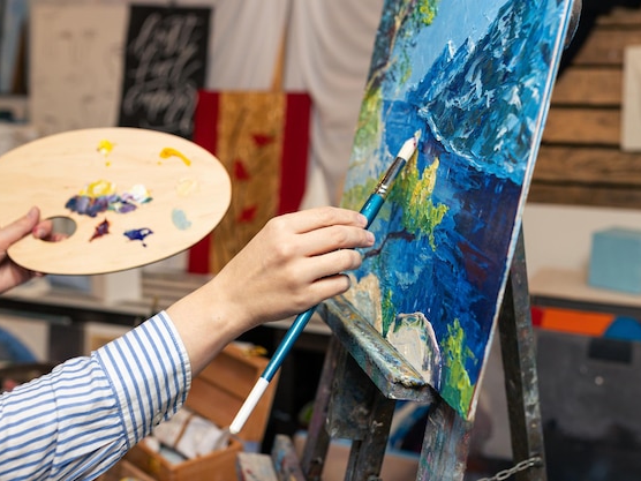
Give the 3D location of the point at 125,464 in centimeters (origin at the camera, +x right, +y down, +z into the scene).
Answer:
(-48, 55, 189)

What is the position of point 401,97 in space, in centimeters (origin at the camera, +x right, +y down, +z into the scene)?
(13, -23, 121)

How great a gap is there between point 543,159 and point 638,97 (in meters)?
0.40

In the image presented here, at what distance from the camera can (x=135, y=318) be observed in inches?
106

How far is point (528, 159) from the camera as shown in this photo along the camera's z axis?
81 centimetres

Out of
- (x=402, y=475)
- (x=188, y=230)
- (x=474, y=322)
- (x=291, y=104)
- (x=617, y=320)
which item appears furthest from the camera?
(x=291, y=104)

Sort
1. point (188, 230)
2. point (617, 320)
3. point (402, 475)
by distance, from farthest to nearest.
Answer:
point (617, 320) → point (402, 475) → point (188, 230)

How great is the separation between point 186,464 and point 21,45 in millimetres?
2659

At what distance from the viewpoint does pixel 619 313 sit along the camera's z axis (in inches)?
88.4

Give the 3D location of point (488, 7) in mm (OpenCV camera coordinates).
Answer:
(212, -294, 975)

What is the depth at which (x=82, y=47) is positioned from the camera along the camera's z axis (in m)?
3.43

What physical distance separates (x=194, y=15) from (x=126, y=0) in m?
0.43

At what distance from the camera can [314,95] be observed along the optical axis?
3041mm

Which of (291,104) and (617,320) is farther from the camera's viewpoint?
(291,104)

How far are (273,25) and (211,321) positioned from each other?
238cm

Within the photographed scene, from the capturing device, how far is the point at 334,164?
299cm

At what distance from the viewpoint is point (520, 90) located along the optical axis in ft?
2.79

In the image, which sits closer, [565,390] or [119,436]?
[119,436]

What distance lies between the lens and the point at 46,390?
2.91ft

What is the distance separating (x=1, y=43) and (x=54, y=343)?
1.72 m

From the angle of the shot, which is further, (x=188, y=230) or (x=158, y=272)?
(x=158, y=272)

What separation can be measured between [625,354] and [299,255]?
1.33 metres

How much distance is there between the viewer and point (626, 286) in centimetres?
242
